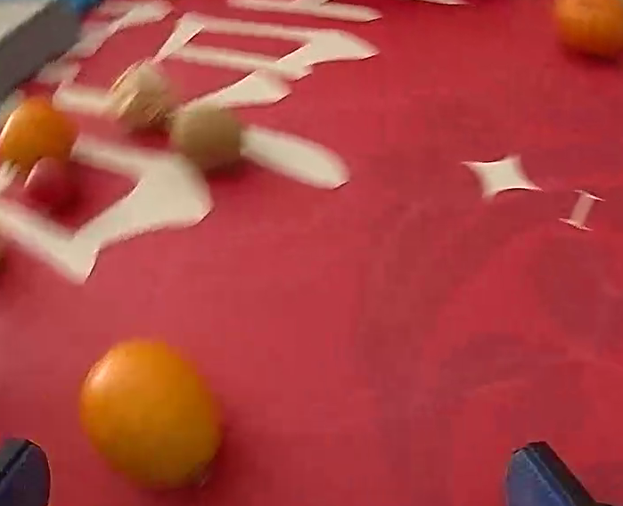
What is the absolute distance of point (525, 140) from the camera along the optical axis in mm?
203

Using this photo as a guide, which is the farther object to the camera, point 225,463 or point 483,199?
point 483,199

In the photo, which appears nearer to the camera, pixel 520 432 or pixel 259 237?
pixel 520 432

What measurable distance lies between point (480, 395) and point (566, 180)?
93 mm

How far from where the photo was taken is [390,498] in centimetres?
12.5

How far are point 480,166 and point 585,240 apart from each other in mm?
48

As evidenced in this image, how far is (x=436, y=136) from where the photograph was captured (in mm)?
209

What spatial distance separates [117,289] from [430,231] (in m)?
0.11

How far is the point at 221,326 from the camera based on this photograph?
164 mm

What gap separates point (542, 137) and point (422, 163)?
0.173ft

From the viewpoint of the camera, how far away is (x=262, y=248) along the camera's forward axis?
0.18 meters

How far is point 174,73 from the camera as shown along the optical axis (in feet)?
0.88

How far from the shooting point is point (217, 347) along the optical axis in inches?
6.28

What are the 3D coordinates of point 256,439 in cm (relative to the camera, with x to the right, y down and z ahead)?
(-1.4, 4.9, 14.0)

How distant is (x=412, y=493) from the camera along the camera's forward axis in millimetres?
125

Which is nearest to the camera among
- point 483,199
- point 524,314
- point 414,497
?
point 414,497

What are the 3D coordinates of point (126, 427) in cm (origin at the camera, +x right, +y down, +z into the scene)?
(-4.2, 4.0, 11.6)

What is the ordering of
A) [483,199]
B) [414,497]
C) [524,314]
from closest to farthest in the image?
[414,497] < [524,314] < [483,199]

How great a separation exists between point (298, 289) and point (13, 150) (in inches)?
5.45

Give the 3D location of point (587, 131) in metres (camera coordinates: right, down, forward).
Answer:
(0.114, -0.051, 0.204)

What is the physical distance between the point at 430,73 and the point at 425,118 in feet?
0.11

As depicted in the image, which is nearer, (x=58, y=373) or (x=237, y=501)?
(x=237, y=501)

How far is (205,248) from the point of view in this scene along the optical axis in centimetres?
18.6
